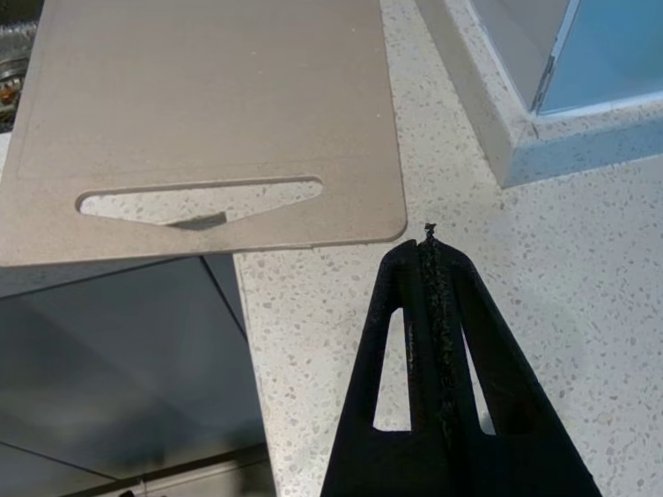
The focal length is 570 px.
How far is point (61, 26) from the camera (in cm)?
41.3
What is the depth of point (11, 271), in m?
0.337
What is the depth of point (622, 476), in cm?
28.1
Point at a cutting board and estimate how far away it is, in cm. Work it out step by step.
Position in the image: (206, 82)
Edge pixels: (18, 114), (389, 90)
Span in the image = √((389 - 18)² + (114 - 90)²) = 372 px
Physical span ≈ 25.2 cm
Distance from the camera = focal length · physical span / span in the image = 570 · 25.2 / 372 = 38.6 cm
